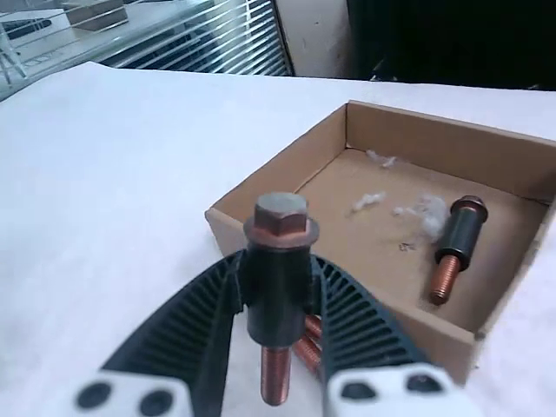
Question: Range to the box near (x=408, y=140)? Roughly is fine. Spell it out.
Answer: eleven inches

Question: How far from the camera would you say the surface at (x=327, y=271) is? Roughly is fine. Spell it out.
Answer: four inches

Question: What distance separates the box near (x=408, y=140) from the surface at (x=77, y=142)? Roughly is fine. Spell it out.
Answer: fourteen inches

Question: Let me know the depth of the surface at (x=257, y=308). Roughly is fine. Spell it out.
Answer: five inches

